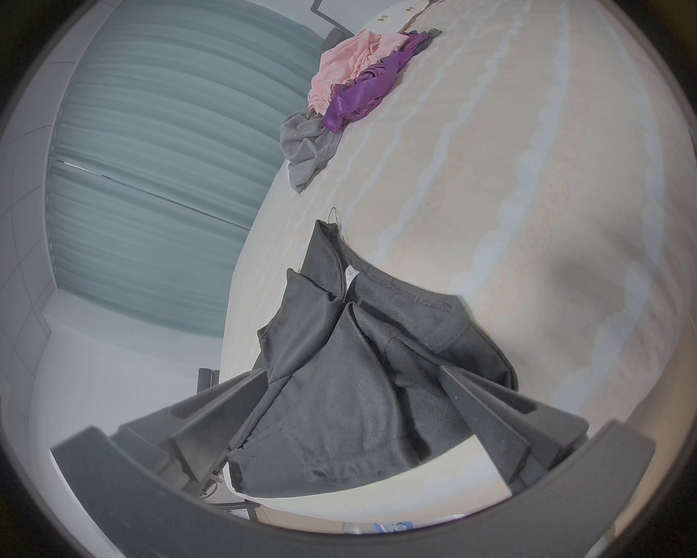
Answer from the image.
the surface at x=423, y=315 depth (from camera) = 11 cm.
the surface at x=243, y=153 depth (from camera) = 116 cm.
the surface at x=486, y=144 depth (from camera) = 10 cm.
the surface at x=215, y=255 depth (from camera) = 156 cm.
